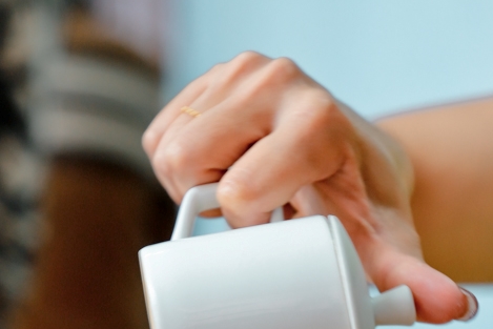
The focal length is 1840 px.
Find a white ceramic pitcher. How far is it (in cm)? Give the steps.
Location: (262, 320)
Edges: (148, 309), (413, 322)
Size in pixels = sqrt((413 - 148)**2 + (322 - 309)**2) = 265 px
Real size ~ 9.4 cm
Distance = focal length * real size / size in pixels = 1840 * 9.4 / 265 = 65.3 cm
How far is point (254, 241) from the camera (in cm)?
66.4
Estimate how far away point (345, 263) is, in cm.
65.4
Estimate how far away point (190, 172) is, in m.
0.749
